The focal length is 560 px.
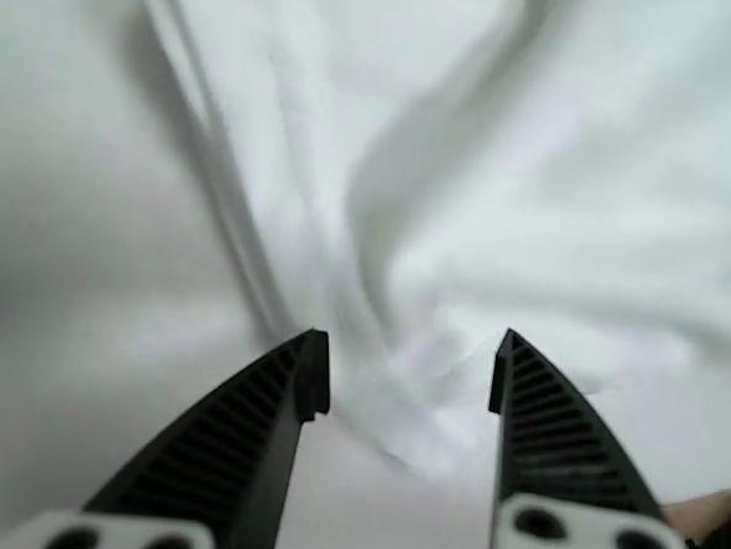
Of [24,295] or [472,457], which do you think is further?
[472,457]

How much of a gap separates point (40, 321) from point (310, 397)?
0.213 feet

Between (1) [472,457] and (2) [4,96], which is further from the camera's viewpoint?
(1) [472,457]

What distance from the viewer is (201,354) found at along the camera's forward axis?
0.142m

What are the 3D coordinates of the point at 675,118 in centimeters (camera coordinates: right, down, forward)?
(7.3, -3.7, 13.6)

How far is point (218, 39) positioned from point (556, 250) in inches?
3.88

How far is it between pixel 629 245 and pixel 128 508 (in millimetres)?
135

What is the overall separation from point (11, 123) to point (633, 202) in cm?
14.3

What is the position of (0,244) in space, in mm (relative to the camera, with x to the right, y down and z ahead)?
(-78, -6, 118)

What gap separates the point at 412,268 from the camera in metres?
0.145

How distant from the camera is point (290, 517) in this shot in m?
0.192

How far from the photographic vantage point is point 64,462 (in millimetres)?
154

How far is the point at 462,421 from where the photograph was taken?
7.21 inches

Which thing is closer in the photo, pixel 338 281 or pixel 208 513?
pixel 208 513

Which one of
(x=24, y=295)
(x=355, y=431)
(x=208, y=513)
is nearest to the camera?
(x=208, y=513)

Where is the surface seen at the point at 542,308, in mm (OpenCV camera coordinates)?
(50, 9, 163)

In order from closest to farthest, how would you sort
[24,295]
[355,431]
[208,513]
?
1. [208,513]
2. [24,295]
3. [355,431]

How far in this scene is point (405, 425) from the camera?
17.8 centimetres

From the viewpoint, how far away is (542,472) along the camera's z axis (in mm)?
86

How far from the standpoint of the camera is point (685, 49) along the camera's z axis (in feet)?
0.412

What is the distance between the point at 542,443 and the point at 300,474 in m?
0.107

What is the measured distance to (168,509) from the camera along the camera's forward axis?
0.263 feet

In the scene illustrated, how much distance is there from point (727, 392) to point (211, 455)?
0.186 m
